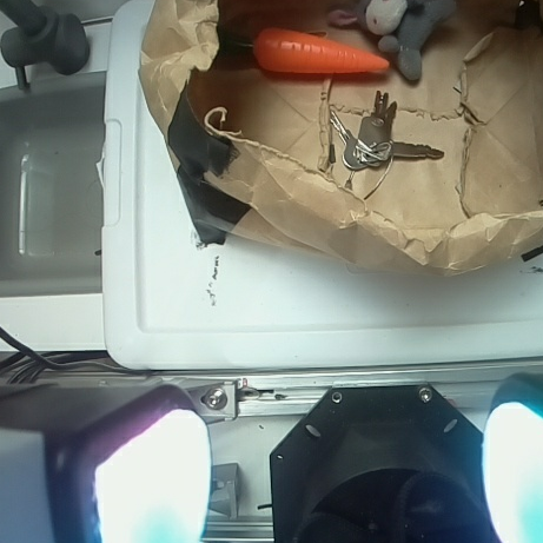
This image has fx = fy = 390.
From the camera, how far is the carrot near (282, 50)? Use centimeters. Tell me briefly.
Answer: The distance between the lens and the carrot near (282, 50) is 26.9 cm.
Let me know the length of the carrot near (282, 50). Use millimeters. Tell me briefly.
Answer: Measured along its longest side, the carrot near (282, 50) is about 94 mm.
